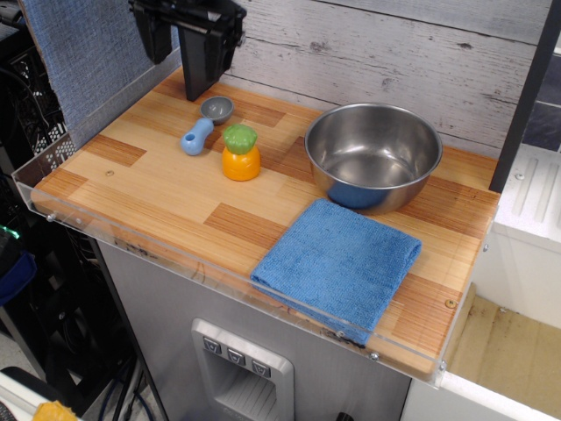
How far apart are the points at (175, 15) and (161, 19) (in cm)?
1.5
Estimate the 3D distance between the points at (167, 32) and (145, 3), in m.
0.038
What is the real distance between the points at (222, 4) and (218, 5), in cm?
0.3
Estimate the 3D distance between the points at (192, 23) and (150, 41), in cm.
4.4
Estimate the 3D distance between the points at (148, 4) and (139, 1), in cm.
0.8
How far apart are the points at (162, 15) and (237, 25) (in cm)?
6.7
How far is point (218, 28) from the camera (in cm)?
41.6
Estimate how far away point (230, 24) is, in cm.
41.4
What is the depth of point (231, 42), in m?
0.425
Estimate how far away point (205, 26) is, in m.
0.424
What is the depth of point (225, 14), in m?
0.406
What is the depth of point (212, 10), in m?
0.406
